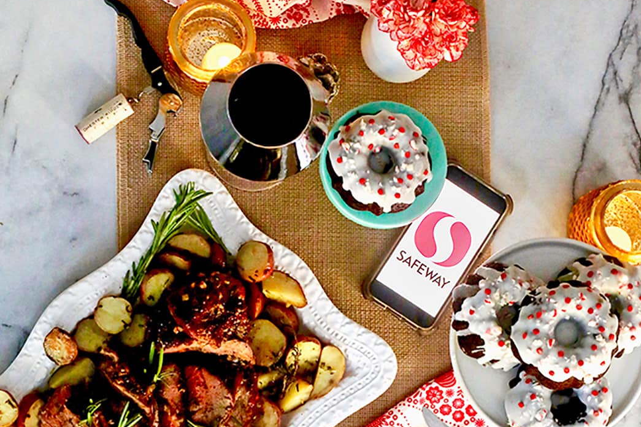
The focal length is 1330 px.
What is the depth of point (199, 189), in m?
1.328
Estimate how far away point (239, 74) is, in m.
1.248
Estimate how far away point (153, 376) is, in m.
1.284
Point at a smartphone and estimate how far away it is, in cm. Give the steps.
Pixel: (437, 250)
Edge pixels: (393, 312), (487, 185)
Apparent span = sqrt((487 - 393)^2 + (312 - 185)^2) = 158 px
Real span: about 16.0 cm
Distance = focal length * real span / apparent span = 1330 * 16.0 / 158 = 134.7 cm
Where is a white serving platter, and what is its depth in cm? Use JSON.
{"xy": [498, 381], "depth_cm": 123.8}
